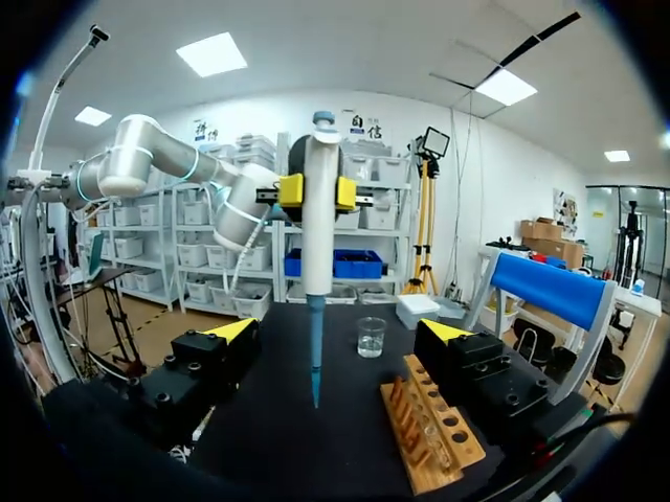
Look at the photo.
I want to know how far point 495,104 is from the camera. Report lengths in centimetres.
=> Close to 183.7 centimetres.
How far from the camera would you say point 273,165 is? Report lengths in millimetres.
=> The depth is 2103 millimetres.
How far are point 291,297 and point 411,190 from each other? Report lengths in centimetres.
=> Estimated: 148.9 centimetres.
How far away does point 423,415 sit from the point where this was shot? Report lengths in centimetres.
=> Depth: 25.4 centimetres.
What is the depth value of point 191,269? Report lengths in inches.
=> It's about 72.9 inches away.
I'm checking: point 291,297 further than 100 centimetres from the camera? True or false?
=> true
